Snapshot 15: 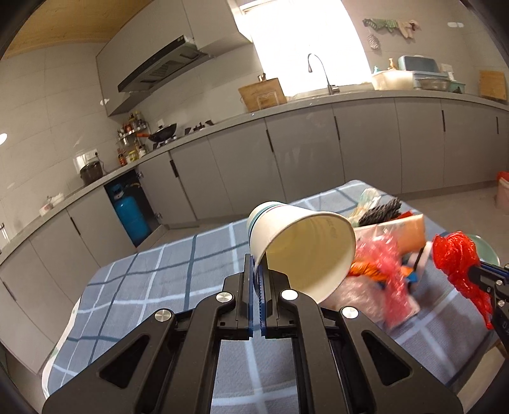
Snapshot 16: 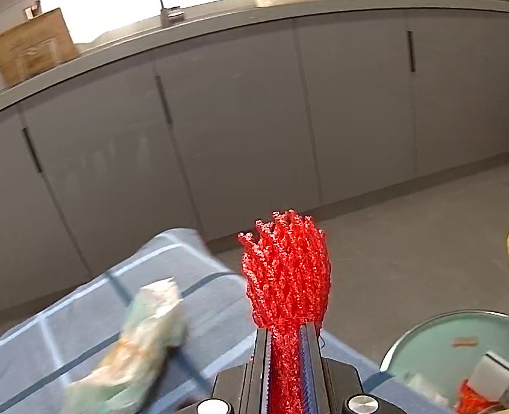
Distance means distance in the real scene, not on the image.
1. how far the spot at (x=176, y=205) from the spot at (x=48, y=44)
85.4 centimeters.
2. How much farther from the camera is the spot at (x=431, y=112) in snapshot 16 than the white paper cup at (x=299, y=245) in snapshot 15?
108.6 centimeters.
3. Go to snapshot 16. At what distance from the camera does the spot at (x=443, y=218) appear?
122.6 centimeters.
